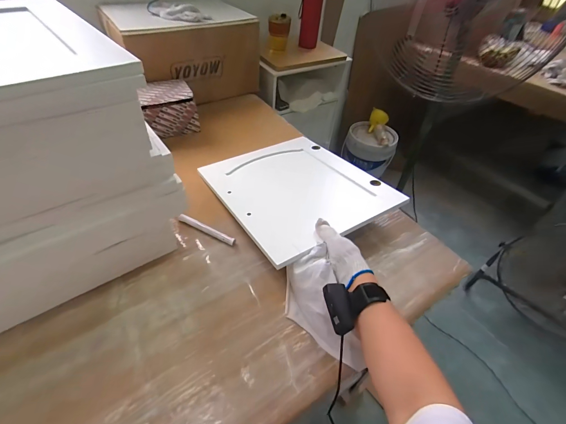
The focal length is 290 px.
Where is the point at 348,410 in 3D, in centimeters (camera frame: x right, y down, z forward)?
(22.8, 69.2, 100.3)

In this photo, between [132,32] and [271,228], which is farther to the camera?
[132,32]

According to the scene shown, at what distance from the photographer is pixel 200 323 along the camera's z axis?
1.579ft

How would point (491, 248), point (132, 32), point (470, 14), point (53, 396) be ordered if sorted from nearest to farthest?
point (53, 396) → point (132, 32) → point (470, 14) → point (491, 248)

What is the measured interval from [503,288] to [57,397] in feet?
5.352

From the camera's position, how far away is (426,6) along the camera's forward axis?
1605mm

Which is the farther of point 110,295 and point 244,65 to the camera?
point 244,65

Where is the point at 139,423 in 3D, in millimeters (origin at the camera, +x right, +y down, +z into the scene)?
(-189, 278, 380)

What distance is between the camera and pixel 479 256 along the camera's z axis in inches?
53.94

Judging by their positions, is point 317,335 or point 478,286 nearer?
point 317,335

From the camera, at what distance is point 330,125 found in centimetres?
138.9

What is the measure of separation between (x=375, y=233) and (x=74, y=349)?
570 mm

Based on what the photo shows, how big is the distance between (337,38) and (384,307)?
1654 millimetres

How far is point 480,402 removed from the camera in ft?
3.700

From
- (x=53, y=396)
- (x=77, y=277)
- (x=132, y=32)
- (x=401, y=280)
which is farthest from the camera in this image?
(x=132, y=32)

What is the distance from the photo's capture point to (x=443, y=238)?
162.1cm

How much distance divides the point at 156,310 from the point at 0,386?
0.208 m

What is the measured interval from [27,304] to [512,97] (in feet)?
6.852

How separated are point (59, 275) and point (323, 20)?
1511 millimetres

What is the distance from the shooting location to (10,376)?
40.4 centimetres

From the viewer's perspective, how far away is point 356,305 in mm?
429

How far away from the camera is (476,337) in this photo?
1.227 metres

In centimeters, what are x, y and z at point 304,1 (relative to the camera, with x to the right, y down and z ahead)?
(8.4, -81.6, 111.9)
